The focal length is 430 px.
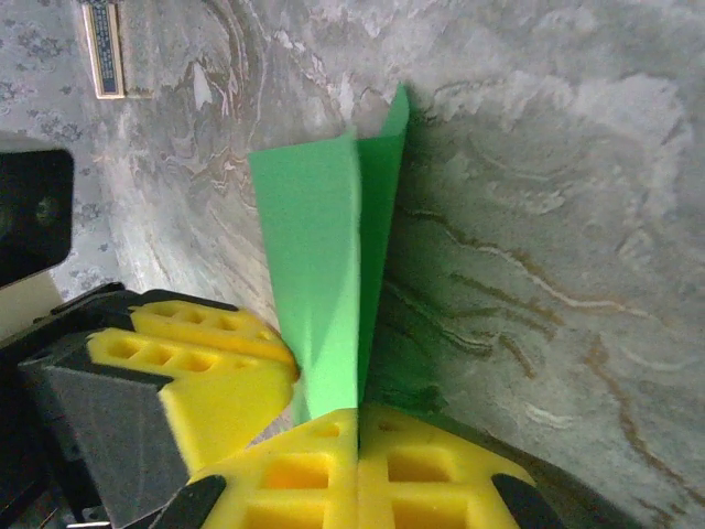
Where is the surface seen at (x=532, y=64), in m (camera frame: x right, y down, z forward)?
(0.025, -0.028, 0.061)

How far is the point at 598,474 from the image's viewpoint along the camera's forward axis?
0.066 metres

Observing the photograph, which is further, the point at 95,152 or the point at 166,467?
the point at 95,152

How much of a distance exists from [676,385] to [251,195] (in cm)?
13.5

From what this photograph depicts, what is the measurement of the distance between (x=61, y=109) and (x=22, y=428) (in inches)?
25.06

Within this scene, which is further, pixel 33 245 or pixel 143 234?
pixel 143 234

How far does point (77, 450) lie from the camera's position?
0.438 ft

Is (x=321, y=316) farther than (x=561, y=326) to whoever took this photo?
Yes

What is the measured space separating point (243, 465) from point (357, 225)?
0.052 m

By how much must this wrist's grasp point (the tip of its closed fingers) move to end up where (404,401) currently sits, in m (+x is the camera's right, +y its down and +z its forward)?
(0.011, -0.002, 0.012)

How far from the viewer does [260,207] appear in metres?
0.145

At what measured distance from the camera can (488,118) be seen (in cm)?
6.9

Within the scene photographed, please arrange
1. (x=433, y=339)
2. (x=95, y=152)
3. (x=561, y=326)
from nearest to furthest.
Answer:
(x=561, y=326)
(x=433, y=339)
(x=95, y=152)

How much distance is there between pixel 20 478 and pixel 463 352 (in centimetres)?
13.9

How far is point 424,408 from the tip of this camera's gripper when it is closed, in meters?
0.016

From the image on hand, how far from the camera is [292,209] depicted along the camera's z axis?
0.407 feet

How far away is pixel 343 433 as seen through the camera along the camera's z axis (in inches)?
3.04

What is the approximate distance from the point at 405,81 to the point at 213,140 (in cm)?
11.9

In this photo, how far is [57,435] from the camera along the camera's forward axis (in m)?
0.132

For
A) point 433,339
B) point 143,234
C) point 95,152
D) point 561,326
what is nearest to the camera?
point 561,326

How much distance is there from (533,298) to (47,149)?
0.151 metres

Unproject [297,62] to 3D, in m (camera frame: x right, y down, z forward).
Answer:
(-0.015, -0.053, 0.111)

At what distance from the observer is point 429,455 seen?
0.071 meters

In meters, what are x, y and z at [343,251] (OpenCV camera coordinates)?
(-0.003, -0.003, 0.104)

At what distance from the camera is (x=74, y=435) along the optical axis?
12.4 centimetres

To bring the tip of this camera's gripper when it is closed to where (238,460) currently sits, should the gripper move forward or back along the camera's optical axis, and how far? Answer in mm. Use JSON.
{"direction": "back", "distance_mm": 24}

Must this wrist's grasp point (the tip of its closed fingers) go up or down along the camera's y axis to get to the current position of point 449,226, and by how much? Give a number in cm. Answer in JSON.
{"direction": "up", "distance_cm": 4.3}
